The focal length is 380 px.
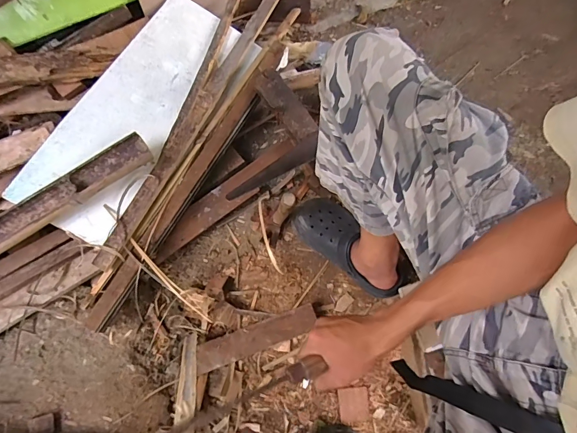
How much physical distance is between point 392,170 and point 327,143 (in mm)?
184

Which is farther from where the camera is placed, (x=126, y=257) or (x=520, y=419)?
(x=126, y=257)

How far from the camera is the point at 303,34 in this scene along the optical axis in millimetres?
997

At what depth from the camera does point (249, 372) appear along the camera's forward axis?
0.806 meters

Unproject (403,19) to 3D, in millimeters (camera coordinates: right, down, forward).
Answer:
(317, -545, 1037)

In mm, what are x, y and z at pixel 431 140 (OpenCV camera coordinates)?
(171, -90, 450)

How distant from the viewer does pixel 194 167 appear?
2.614ft

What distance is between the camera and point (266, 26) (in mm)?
1000

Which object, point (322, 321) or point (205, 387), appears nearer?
point (322, 321)

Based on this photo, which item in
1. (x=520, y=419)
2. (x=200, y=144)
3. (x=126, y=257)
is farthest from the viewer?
(x=200, y=144)

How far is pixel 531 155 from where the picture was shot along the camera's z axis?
938 millimetres

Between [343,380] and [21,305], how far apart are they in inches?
27.86

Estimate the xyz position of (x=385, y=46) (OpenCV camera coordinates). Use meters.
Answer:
(0.118, -0.207, 0.457)

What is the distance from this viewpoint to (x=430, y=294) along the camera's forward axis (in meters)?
0.434

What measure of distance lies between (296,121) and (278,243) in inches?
10.79

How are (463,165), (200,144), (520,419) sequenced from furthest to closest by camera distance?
1. (200,144)
2. (463,165)
3. (520,419)

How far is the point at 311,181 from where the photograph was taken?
0.866 meters

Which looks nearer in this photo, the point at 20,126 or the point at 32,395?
the point at 32,395

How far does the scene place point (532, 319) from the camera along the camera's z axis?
40.3 centimetres

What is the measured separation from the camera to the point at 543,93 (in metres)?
0.998

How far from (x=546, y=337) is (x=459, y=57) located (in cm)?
86.8

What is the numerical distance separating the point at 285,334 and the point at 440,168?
47.9 cm

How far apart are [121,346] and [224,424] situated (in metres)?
0.274
